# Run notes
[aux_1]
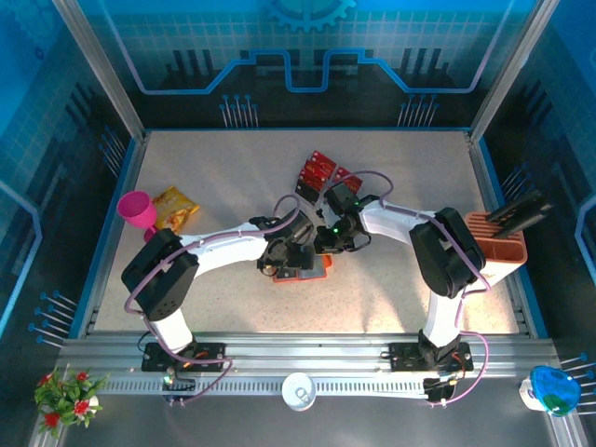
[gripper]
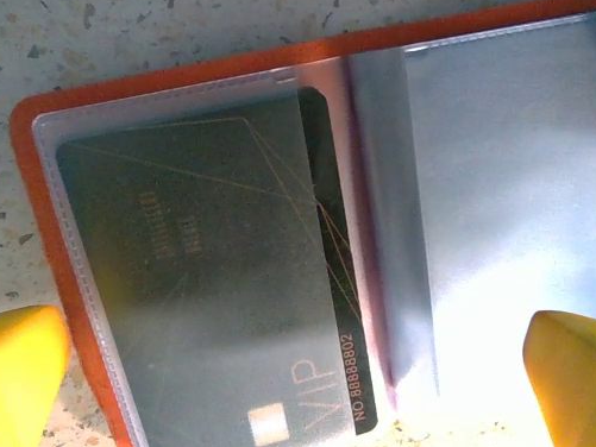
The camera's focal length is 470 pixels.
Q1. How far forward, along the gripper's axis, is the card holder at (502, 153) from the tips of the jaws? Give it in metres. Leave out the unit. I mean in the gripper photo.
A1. 0.025

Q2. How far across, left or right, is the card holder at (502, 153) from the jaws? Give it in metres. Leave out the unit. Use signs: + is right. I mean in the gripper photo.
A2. +0.045

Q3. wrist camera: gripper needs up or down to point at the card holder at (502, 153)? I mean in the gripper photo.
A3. up

